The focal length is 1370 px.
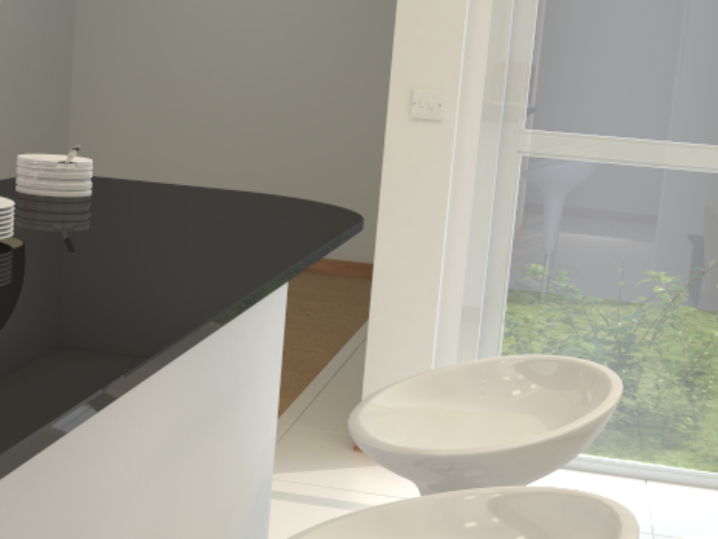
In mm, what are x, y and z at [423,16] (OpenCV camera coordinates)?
(234, -923, 5020)

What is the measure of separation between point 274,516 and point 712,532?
150 centimetres

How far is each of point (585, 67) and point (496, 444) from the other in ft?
10.1

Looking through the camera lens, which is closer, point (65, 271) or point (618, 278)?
point (65, 271)

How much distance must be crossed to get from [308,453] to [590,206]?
141 centimetres

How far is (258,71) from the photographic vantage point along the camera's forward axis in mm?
9416

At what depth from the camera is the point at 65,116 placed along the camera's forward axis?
960cm

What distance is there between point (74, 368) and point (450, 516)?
71cm

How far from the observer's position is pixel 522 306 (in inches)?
207

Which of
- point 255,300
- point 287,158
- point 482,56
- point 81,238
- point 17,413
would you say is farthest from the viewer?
point 287,158

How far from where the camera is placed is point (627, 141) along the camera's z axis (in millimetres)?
5115

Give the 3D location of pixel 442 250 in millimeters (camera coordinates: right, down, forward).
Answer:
(308, -69, 5127)

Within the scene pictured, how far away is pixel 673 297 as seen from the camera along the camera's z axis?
17.0 ft

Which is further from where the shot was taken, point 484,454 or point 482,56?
point 482,56

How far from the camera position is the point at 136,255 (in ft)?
6.10

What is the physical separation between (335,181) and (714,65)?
4628 millimetres

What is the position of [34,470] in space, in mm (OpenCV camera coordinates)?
(-311, 192, 1291)

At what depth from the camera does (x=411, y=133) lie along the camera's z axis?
508 centimetres

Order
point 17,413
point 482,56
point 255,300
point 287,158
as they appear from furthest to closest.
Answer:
point 287,158 > point 482,56 > point 255,300 > point 17,413

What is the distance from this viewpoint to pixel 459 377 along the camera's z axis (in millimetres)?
2492

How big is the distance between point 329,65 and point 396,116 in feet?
14.2

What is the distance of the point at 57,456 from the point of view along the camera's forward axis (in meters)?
1.35

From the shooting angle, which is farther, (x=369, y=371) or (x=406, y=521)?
(x=369, y=371)
